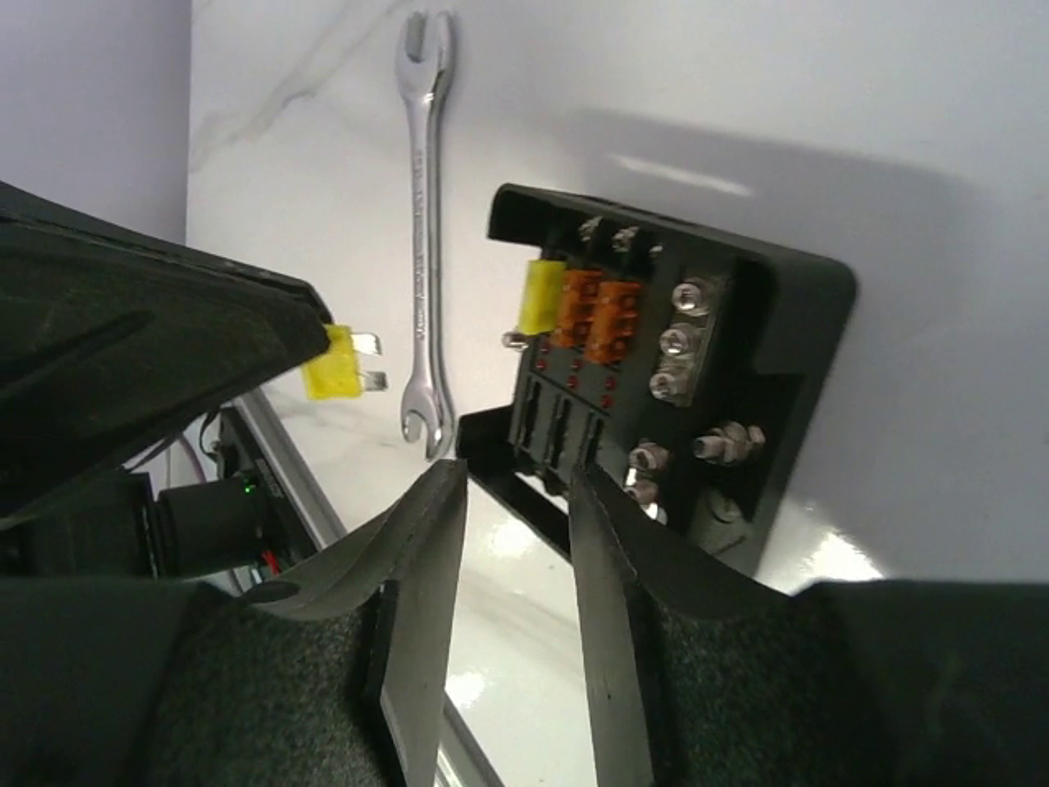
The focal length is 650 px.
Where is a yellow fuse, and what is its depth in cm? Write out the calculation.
Position in the image: (541, 299)
Endpoints: (535, 335), (547, 262)
Size in the image = √((547 - 535)² + (335 - 262)²) = 74 px
Actual size ≈ 1.9 cm
Distance = focal length × actual size / size in the image = 650 × 1.9 / 74 = 16.7 cm
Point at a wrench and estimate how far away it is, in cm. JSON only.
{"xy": [428, 45], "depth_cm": 24.5}
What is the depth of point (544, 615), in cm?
22.5
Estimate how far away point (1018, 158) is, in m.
0.11
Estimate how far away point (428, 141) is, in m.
0.25
